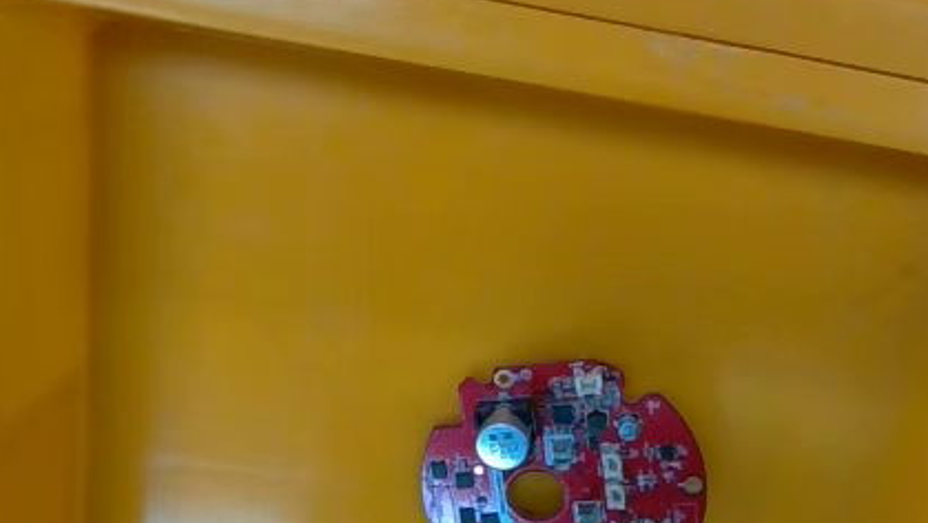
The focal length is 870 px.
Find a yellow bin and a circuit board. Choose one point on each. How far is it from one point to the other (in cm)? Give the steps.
Yellow bin: at (749, 38), depth: about 18.6 cm
Circuit board: at (623, 490), depth: about 27.6 cm
Offset in the image plane: about 11.5 cm
Depth offset = 27.6 - 18.6 = 9.0 cm
Distance = sqrt(offset in the image plane^2 + depth offset^2) = sqrt(11.5^2 + 9.0^2) = 14.6 cm
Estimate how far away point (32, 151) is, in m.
0.222
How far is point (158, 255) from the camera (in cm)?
25.9
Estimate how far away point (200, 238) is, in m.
0.258
